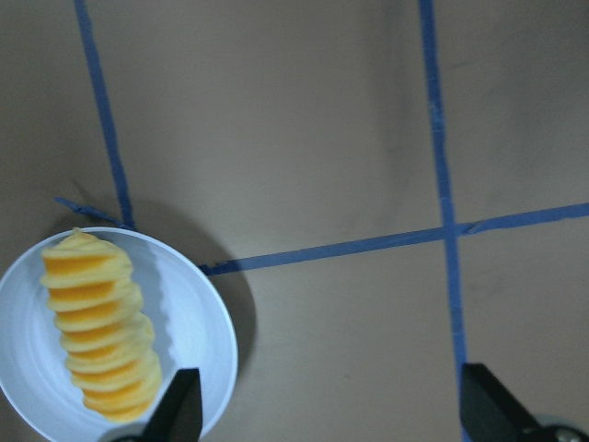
Question: how far pixel (x=22, y=234) from pixel (x=316, y=400)
(Unit: cm) Round it.
Answer: about 28 cm

Question: Find the distance between pixel (x=64, y=176) and the camera. (Unit: cm) Round it.
Answer: about 33 cm

Question: I'm checking: pixel (x=170, y=402) further than 7.3 cm from the camera? Reply YES or NO.
Answer: YES

Question: Measure how far pixel (x=451, y=207) and pixel (x=64, y=176) are from each other. (Unit: cm) Round it.
Answer: about 30 cm

